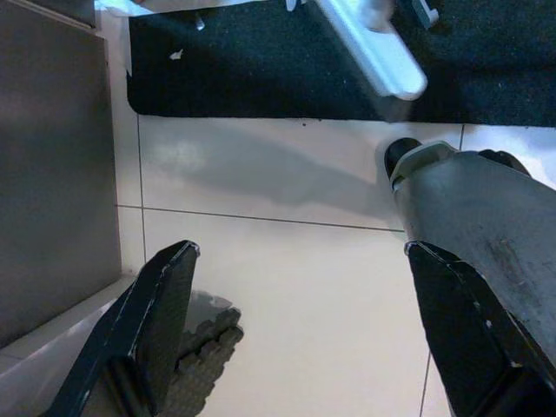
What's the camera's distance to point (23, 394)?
Approximately 51.0 cm.
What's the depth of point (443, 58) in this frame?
Close to 53.0 cm.
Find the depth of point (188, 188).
Maybe 68.6 cm.
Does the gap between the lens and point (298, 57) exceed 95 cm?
nope
